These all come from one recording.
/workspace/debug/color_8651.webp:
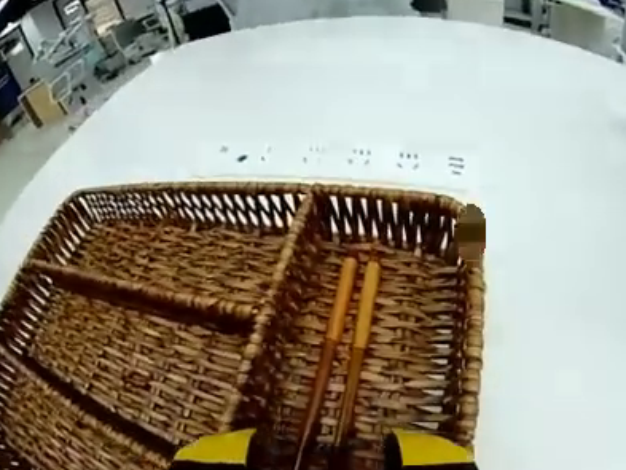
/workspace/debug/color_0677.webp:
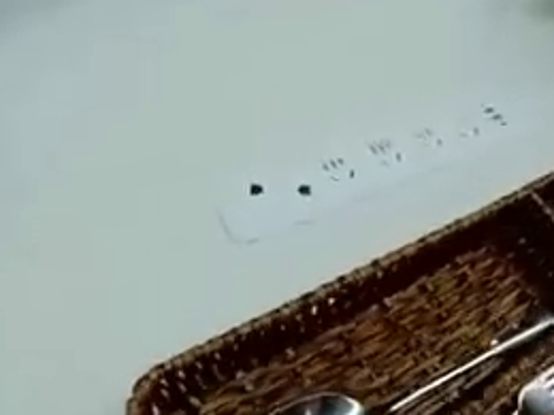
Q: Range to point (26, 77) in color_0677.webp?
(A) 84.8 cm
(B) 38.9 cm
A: (B) 38.9 cm
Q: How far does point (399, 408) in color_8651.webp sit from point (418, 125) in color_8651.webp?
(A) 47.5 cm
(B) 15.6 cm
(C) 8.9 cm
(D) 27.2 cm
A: (D) 27.2 cm
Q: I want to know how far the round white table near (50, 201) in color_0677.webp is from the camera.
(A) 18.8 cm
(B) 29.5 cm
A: (B) 29.5 cm
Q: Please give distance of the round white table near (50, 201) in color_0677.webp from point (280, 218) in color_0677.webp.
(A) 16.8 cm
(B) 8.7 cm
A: (A) 16.8 cm
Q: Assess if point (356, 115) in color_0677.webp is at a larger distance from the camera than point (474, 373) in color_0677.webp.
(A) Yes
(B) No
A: (A) Yes
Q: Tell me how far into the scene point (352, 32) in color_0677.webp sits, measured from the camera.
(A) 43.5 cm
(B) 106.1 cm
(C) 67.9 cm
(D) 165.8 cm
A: (A) 43.5 cm
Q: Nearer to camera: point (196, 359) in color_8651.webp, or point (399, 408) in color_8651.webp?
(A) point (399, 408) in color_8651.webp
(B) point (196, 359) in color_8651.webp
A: (A) point (399, 408) in color_8651.webp
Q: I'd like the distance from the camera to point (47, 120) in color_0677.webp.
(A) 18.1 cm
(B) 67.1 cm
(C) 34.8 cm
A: (C) 34.8 cm
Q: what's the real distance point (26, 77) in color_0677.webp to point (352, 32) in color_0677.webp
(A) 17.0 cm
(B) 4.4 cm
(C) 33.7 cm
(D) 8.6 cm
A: (C) 33.7 cm
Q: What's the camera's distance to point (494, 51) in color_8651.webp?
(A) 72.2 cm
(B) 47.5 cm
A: (B) 47.5 cm
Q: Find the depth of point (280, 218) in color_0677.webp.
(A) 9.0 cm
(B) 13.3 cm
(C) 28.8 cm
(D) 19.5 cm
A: (C) 28.8 cm
